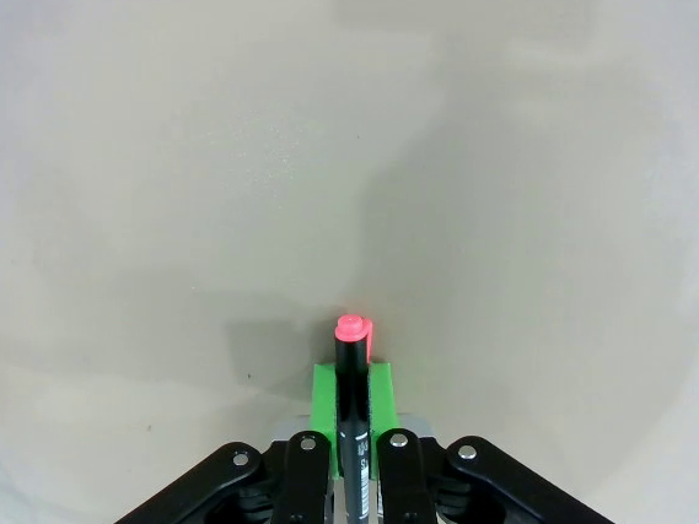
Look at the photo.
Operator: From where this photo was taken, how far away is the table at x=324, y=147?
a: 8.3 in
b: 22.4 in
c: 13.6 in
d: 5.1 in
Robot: d
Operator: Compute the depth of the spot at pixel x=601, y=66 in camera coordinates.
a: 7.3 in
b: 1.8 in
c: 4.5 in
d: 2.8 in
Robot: c
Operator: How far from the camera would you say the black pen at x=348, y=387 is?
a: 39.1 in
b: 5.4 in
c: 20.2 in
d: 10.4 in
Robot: b
